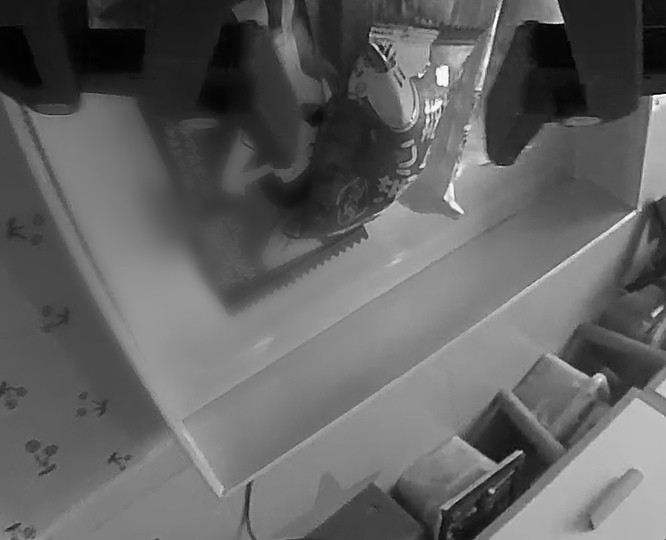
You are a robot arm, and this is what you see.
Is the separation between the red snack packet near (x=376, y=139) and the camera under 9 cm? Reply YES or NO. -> NO
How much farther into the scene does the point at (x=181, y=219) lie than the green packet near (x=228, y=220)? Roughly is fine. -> Approximately 4 cm
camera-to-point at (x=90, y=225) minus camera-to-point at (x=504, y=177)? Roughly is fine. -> Approximately -11 cm
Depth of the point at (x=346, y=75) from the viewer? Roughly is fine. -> Approximately 18 cm
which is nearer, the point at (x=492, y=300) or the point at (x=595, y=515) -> The point at (x=492, y=300)
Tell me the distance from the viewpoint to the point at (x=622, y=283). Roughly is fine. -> Approximately 124 cm
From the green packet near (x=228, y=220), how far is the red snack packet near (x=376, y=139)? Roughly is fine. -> Approximately 5 cm
